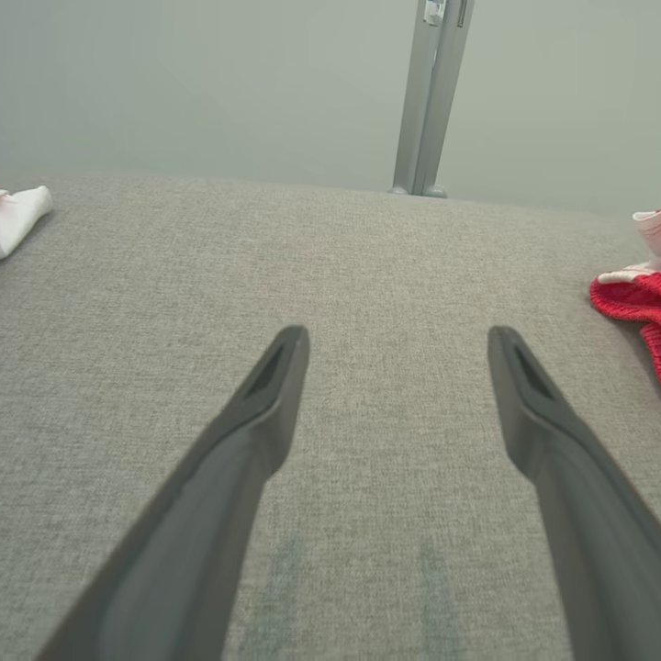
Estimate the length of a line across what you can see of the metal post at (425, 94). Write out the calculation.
Real size: about 7.0 cm
Edges: (405, 91), (452, 99)
Size in the image = sqrt((452 - 405)^2 + (99 - 91)^2) = 48 px
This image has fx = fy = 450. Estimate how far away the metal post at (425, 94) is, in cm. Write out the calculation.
Depth = focal length * real size / size in the image = 450 * 7.0 / 48 = 65.6 cm
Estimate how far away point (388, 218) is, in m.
0.342
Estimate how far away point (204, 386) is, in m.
0.194
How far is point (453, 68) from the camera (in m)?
0.620
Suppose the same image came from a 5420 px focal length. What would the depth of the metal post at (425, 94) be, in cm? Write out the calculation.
Depth = focal length * real size / size in the image = 5420 * 7.0 / 48 = 790.4 cm
